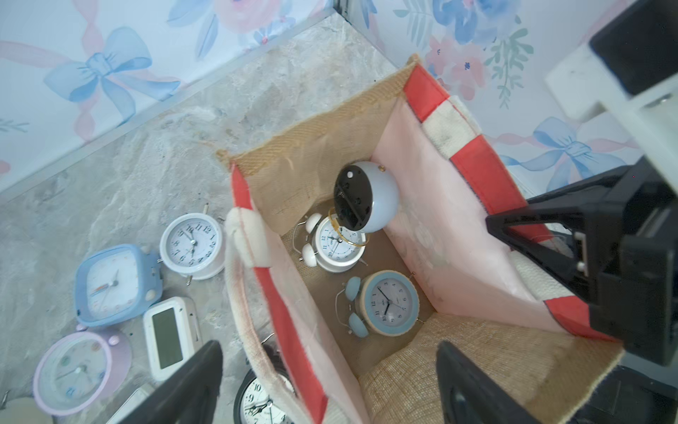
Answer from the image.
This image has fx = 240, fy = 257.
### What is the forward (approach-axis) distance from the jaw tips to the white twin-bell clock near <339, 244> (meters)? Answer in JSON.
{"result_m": 0.23}

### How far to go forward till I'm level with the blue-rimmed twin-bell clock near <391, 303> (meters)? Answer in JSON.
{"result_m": 0.18}

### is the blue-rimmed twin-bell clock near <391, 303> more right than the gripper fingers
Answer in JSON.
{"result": true}

